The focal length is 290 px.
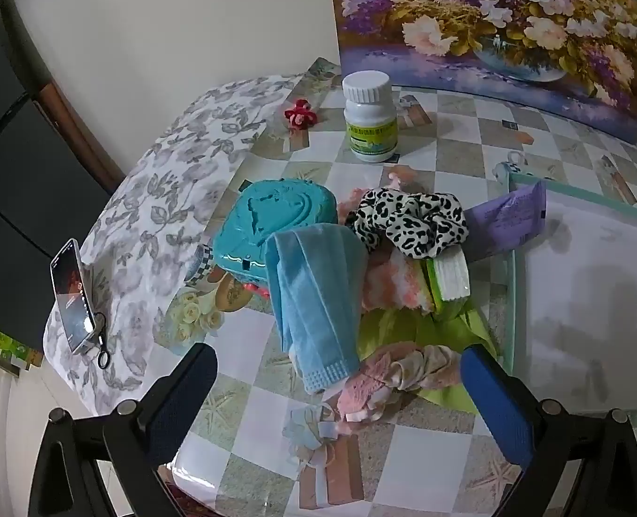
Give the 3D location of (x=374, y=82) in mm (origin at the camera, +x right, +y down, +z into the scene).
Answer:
(54, -179, 248)

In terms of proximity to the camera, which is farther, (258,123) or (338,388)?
(258,123)

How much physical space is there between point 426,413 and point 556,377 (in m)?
0.120

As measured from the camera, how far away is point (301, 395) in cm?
21.4

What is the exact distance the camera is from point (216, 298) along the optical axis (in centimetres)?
27.5

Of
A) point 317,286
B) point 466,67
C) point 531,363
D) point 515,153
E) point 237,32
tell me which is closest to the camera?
point 317,286

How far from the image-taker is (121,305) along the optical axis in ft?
1.010

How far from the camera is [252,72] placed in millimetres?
569

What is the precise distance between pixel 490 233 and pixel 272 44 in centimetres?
58.9

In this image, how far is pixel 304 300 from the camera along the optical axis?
0.500ft

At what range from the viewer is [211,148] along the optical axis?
1.420 feet

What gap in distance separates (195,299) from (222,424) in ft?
0.421

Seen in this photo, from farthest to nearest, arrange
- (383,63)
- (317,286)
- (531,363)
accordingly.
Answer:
1. (383,63)
2. (531,363)
3. (317,286)

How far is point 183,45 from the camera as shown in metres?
0.528

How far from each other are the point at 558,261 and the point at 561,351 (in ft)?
0.300

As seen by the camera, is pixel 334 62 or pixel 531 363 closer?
pixel 531 363

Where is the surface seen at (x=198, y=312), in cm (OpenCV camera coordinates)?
(-12.1, 5.4, 26.9)

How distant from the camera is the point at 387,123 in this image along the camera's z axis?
0.914 feet

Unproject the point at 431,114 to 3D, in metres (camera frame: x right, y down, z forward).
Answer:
(0.162, -0.211, 0.358)

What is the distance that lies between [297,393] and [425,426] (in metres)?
0.105

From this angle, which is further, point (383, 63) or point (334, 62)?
point (334, 62)

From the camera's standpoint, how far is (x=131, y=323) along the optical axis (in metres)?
0.290

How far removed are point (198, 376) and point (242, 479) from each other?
171 mm
